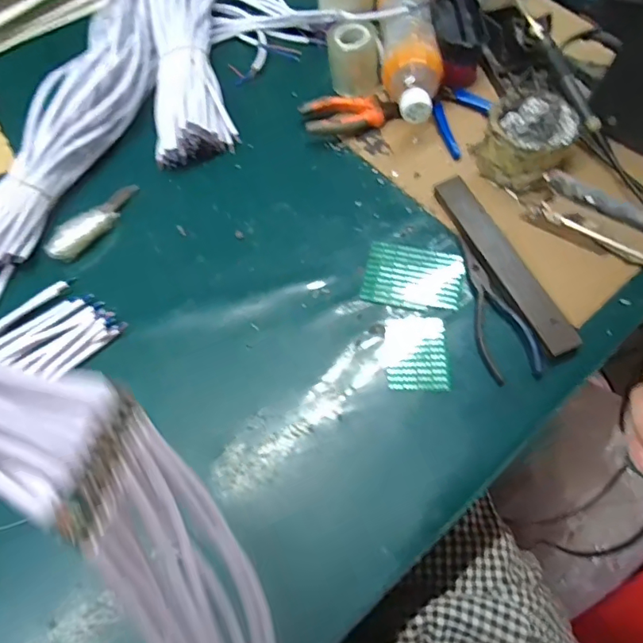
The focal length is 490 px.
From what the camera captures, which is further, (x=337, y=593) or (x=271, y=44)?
(x=271, y=44)

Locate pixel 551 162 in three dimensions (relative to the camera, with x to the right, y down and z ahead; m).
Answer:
(0.228, -0.158, 0.485)

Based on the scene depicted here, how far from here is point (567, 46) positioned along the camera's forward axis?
0.575 meters

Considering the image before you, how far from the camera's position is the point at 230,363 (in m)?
0.455

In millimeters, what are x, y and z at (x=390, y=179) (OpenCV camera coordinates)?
(76, -158, 541)

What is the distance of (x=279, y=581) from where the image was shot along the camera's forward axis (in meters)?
0.373

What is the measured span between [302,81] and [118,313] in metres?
0.370

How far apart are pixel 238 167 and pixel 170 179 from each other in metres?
0.079

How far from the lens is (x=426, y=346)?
454mm

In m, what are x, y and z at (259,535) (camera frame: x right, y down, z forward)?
(-0.049, 0.169, 0.387)

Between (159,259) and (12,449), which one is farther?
(159,259)

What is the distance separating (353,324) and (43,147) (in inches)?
14.98

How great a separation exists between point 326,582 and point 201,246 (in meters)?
0.341

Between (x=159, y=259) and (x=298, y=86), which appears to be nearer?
(x=159, y=259)

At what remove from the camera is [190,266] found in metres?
0.509

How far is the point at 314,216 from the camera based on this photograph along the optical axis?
1.744 feet

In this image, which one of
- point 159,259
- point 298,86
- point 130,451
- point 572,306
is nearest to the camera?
point 130,451

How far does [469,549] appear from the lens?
49.1 centimetres

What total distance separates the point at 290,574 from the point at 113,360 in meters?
0.242

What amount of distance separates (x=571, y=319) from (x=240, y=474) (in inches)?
13.18

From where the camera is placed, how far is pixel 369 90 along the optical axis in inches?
23.22

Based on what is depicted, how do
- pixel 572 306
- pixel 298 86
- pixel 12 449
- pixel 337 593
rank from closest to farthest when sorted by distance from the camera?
pixel 12 449
pixel 337 593
pixel 572 306
pixel 298 86

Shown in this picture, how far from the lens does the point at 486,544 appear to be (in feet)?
1.629
